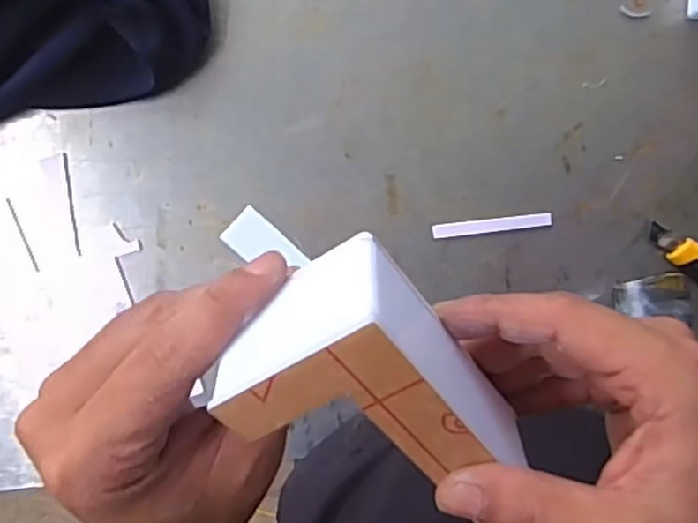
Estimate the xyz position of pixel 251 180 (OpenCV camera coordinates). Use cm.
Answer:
(-8.2, -7.1, 61.1)

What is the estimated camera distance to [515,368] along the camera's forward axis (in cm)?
24.8

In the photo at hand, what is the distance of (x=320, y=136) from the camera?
60.4cm

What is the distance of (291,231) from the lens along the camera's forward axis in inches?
24.20

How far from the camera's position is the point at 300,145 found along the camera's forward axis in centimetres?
60.5

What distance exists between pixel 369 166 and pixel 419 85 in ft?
0.28

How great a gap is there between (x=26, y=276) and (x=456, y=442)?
1.696ft

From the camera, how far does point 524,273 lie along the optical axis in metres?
0.61

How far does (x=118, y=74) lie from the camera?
0.58m

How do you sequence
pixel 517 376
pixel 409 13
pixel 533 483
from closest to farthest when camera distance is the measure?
pixel 533 483, pixel 517 376, pixel 409 13

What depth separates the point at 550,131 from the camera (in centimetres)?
60.1

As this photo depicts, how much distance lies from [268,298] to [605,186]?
47.8 cm

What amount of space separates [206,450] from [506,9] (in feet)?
1.63

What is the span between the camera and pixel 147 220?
2.028 ft

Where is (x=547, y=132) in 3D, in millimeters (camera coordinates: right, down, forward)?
(182, -117, 602)

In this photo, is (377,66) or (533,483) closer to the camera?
(533,483)

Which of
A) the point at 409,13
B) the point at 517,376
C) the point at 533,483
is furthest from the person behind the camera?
the point at 409,13

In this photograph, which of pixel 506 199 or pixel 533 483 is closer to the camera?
pixel 533 483

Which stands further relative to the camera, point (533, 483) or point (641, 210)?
point (641, 210)

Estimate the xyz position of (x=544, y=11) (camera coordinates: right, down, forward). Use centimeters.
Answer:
(17.5, -22.2, 59.0)

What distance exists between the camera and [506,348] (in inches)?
9.57

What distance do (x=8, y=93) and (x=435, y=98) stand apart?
34.5cm

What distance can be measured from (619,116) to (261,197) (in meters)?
0.33
